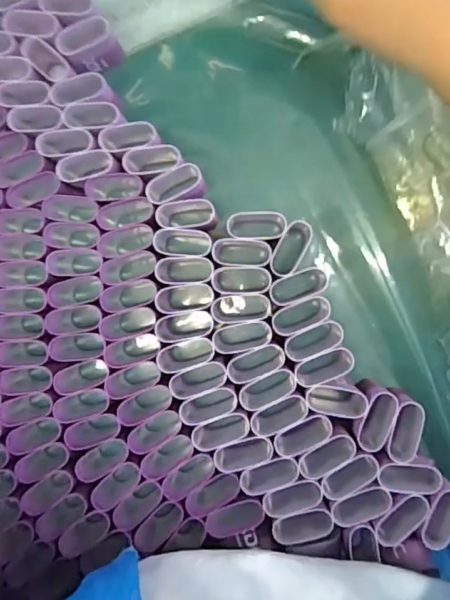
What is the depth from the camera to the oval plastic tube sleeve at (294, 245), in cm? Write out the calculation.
Opposite edges: (304, 221), (279, 277)
True size across the view ≈ 3.8 cm
Apparent size = √((304 − 279)² + (277 − 221)²) = 61 px
Focal length ≈ 490 px
Depth = focal length × true size ÷ apparent size = 490 × 3.8 ÷ 61 = 30.5 cm
